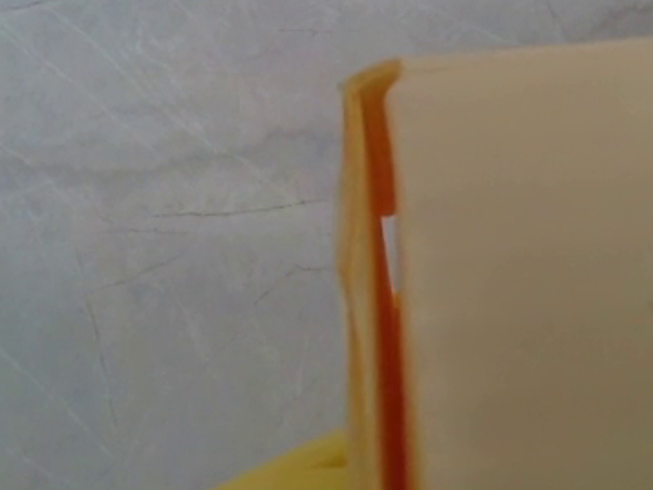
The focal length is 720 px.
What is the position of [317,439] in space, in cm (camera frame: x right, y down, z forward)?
(-0.1, 3.5, 13.3)

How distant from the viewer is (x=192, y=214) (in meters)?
0.154

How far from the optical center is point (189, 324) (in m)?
0.145

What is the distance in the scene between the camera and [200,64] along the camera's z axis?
16.9 centimetres

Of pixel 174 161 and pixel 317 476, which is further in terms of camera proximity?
pixel 174 161

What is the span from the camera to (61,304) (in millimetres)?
151

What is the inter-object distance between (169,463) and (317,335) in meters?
0.035

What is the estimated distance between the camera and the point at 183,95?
16.6cm

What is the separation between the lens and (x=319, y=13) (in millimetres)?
170

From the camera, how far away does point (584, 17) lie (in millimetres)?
160

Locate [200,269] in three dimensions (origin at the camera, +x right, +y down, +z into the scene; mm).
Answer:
(-25, 5, 149)

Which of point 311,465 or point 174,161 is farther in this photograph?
point 174,161

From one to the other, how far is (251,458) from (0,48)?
0.116 metres

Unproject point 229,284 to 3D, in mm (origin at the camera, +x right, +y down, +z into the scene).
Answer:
(-19, 8, 147)

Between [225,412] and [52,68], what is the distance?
0.305 feet

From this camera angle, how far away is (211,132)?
161 millimetres

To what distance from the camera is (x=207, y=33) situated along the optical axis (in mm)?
172

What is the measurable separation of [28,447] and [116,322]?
0.086 ft

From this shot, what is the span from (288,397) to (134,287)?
3.9cm

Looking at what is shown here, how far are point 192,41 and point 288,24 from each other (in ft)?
0.075
